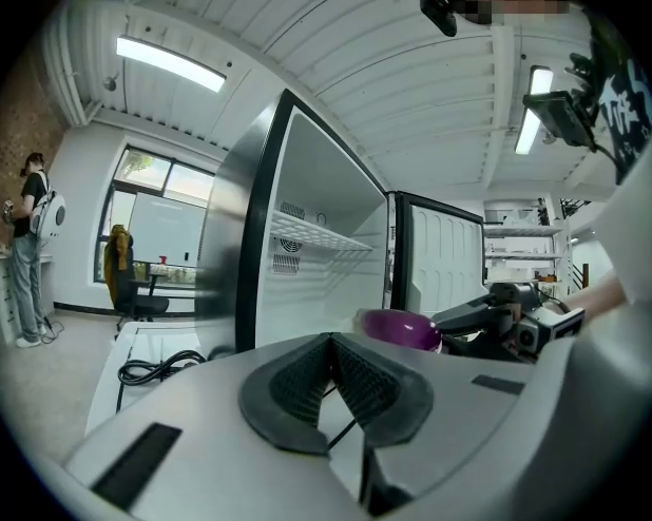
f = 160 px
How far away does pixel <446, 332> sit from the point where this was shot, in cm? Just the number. 15.4
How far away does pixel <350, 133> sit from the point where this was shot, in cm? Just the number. 195.2
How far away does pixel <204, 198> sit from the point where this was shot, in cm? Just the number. 267.7
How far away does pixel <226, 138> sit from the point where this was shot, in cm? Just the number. 202.3
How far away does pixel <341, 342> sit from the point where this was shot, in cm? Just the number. 9.6
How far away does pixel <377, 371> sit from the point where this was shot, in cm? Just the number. 6.5
